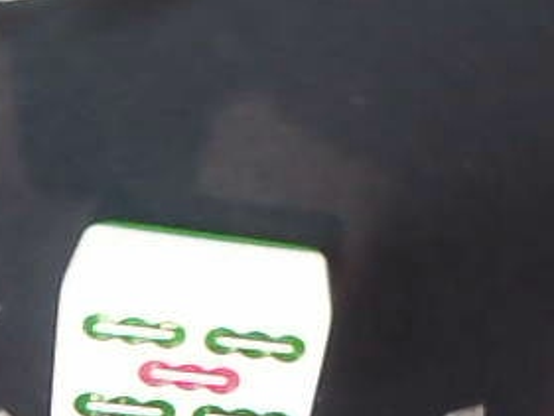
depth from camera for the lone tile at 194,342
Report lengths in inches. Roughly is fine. 6 in
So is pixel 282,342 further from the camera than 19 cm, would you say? no
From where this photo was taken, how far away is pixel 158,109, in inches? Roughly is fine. 6 in
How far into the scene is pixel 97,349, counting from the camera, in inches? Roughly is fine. 6 in
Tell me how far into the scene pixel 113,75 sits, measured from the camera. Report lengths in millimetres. 154 mm
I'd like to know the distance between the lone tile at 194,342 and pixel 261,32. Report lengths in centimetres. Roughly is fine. 5 cm
